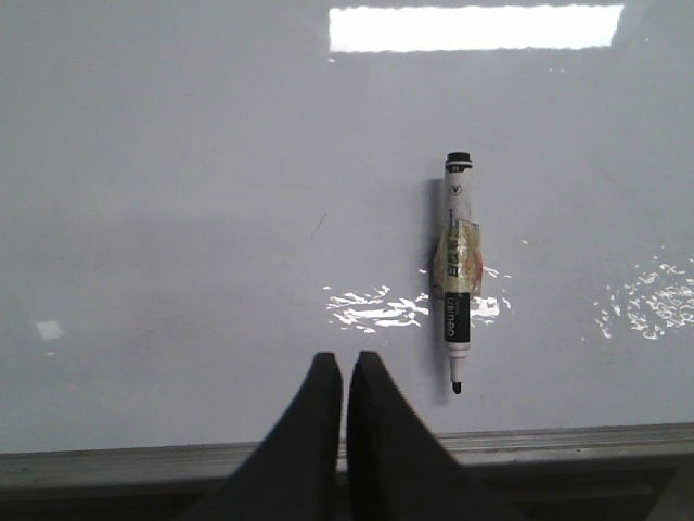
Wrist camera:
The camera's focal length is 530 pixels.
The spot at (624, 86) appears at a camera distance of 13.4 inches.
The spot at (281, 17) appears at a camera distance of 12.6 inches.
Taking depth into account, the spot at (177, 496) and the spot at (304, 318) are 4.8 inches apart.
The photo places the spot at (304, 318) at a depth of 12.2 inches.
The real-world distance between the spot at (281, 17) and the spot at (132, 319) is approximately 7.7 inches.
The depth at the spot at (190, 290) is 12.0 inches.
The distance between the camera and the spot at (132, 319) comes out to 11.9 inches.
